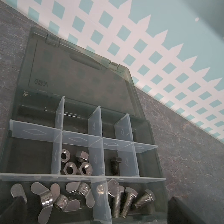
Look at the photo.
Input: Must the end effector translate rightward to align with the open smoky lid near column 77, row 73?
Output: No
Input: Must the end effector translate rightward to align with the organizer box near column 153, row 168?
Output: Yes
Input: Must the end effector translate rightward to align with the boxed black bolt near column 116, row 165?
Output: Yes
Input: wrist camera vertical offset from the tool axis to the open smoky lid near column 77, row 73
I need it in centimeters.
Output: A correction of 3.0 centimetres up.
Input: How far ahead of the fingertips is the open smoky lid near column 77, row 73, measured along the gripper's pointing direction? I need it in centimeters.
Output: Estimated 32.6 centimetres.
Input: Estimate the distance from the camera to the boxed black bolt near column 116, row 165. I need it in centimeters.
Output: Close to 30.2 centimetres.
